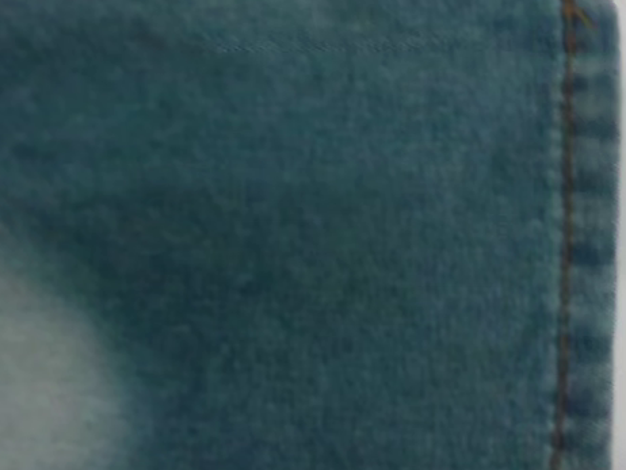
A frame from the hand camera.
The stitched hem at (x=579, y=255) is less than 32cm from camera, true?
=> yes
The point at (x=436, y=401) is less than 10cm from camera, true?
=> no
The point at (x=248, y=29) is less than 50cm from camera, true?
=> yes
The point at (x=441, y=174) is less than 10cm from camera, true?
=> no
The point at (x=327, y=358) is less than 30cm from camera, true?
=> yes
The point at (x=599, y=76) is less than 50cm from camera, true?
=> yes
